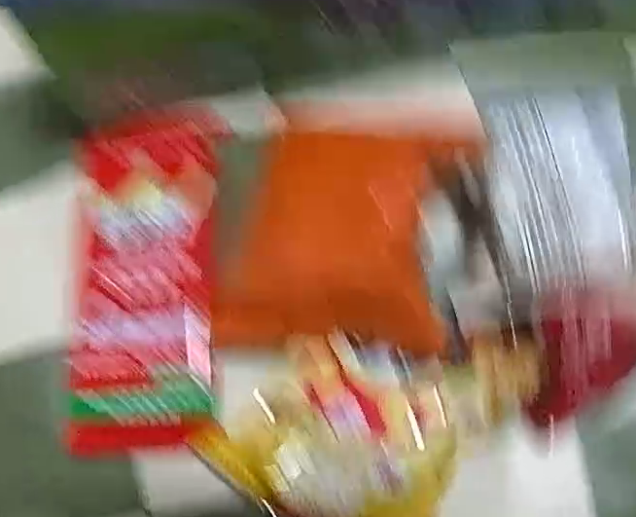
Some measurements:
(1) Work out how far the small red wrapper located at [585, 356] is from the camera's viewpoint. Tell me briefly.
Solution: Around 166mm.
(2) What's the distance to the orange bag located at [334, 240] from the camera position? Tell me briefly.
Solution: Somewhere near 189mm.
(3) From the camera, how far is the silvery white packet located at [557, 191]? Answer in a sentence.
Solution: It's 182mm away.
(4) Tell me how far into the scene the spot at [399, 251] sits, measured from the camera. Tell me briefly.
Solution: Roughly 182mm from the viewpoint.
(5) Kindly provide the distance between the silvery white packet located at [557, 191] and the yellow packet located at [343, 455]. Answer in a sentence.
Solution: It comes to 109mm.
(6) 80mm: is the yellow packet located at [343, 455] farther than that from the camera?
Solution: yes
